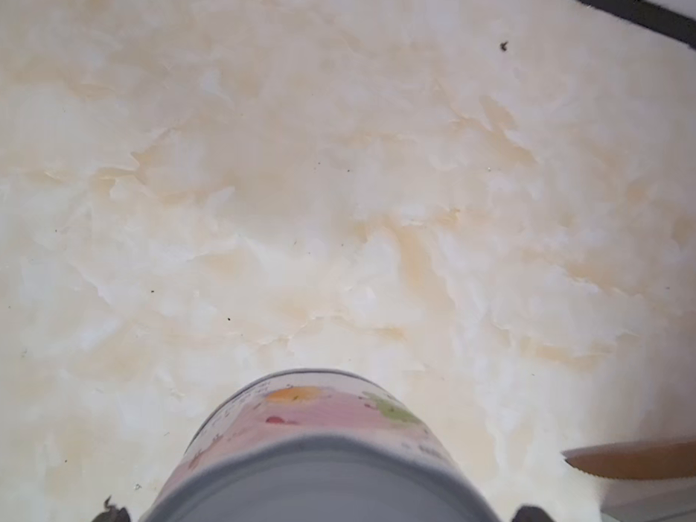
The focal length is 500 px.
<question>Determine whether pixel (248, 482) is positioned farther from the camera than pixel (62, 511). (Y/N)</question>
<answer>N</answer>
